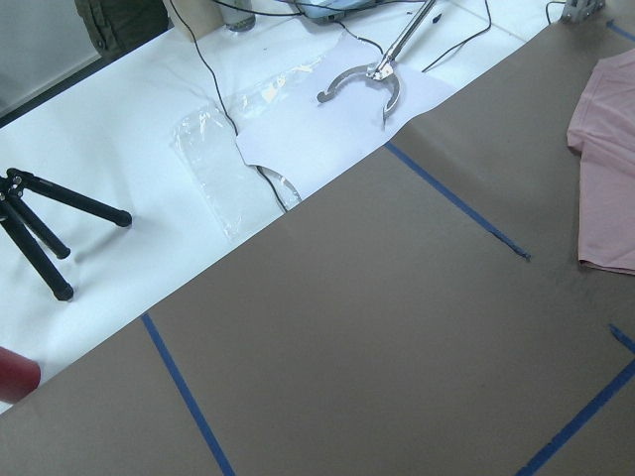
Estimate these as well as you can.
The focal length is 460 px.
Camera distance of the surface at (322,327) (m)? Format: JSON
Answer:
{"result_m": 0.536}
Does the surface at (365,366) lie beyond 0.86 metres of the camera? Format: JSON
Answer:
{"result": false}
How far off is the surface at (244,400) from whoever took this picture (m)? Format: JSON
Answer:
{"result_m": 0.508}
The surface at (376,215) vs the surface at (21,311), which is nearer the lens? Format: JSON
Answer:
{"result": "surface at (376,215)"}
Camera distance of the surface at (95,435) (m)? Format: JSON
Answer:
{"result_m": 0.513}
